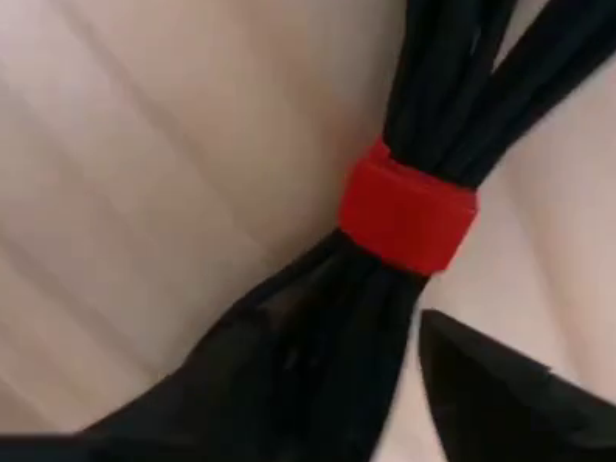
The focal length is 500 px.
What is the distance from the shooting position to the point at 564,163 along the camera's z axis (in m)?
0.119

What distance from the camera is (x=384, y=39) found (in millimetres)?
100

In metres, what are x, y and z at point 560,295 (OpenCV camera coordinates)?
(0.069, 0.018, 0.136)

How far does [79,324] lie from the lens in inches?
4.51

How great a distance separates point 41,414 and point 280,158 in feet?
0.287

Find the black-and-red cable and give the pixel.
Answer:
(408, 208)

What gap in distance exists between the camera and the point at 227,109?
0.329 feet

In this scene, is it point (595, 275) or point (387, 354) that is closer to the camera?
point (387, 354)

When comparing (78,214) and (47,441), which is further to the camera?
(78,214)

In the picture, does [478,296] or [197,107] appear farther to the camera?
[478,296]

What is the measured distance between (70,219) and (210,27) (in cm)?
4.8

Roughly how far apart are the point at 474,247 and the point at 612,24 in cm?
5.5

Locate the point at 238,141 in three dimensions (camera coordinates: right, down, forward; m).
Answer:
(-0.014, -0.018, 0.103)

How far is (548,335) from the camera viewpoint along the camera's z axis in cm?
14.2

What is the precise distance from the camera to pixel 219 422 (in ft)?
0.204

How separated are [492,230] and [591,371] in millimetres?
66

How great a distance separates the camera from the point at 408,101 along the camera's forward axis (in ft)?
0.313

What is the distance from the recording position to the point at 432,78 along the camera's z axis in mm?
94
